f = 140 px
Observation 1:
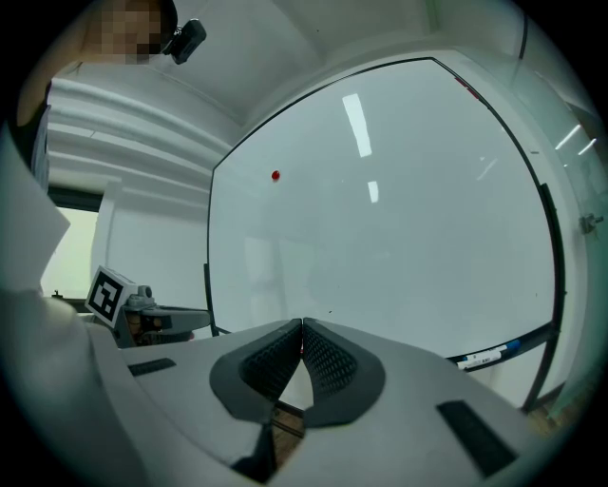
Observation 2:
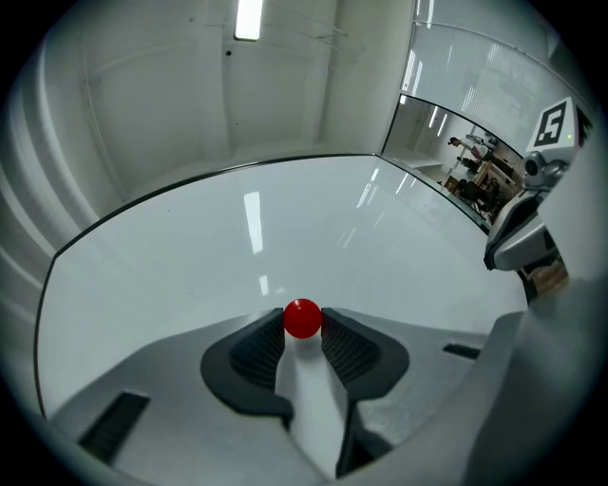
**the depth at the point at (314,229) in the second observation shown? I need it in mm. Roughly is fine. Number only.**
203

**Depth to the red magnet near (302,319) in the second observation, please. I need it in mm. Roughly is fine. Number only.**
95

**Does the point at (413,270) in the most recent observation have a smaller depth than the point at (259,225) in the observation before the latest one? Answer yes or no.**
yes

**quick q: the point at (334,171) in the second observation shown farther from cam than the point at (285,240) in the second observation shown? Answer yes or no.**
yes

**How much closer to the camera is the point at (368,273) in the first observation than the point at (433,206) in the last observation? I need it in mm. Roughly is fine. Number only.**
61

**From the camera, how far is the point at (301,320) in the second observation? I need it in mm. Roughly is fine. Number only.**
95

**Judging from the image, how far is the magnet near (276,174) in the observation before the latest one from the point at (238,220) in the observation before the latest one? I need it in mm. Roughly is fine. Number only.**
226

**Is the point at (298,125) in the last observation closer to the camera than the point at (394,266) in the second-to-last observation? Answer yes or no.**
no

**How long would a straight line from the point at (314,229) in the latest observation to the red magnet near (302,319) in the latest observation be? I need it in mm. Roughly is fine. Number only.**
131

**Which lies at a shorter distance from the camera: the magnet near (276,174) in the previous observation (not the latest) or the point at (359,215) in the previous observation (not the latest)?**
point at (359,215) in the previous observation (not the latest)

